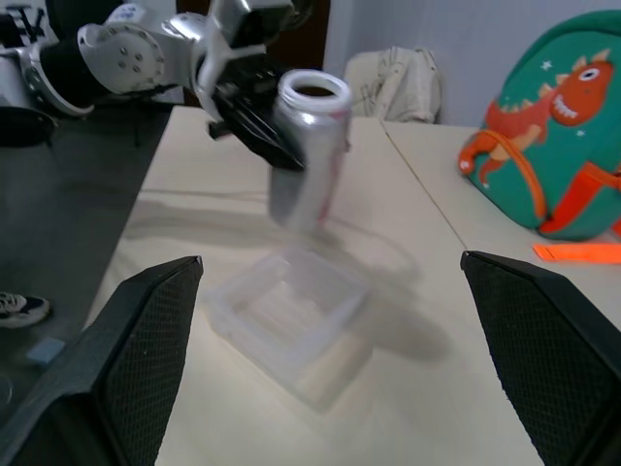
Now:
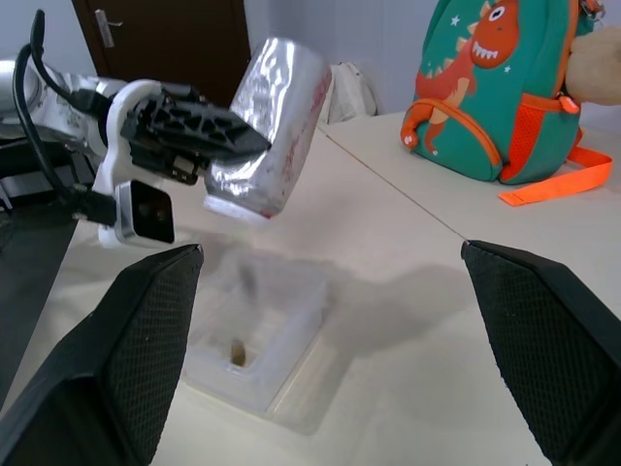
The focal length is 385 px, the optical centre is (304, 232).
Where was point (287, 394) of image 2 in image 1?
[310, 376]
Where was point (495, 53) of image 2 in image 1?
[573, 114]
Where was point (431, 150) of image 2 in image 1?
[483, 182]
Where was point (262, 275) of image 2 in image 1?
[306, 265]
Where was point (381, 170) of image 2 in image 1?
[431, 188]
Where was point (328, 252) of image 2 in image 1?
[366, 260]
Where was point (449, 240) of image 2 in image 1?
hidden
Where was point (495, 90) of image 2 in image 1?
[561, 148]
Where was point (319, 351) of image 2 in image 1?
[342, 348]
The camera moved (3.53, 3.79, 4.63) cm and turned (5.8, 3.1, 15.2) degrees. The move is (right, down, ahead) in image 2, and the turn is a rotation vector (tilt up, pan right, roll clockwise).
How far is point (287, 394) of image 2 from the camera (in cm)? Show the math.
Match in image 1: (310, 376)
Lens distortion: small
Without the rotation = (310, 376) rotated by (-5.8, -3.1, -15.2) degrees = (334, 417)
Shift in x = 334 − 287 = 47 px
Pixels from centre = 334 − 304 = 30 px
Depth = (focal length × move right − pixels from centre × move ahead) ÷ shift = (385 × 3.53 − 30 × 4.63) ÷ 47 = (1359.05 − 138.9) ÷ 47 = 1220.15 ÷ 47 = 26.0 cm
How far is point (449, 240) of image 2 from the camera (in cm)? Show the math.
Match in image 1: hidden, so can't triangulate
Depth ≈ 39.9 cm
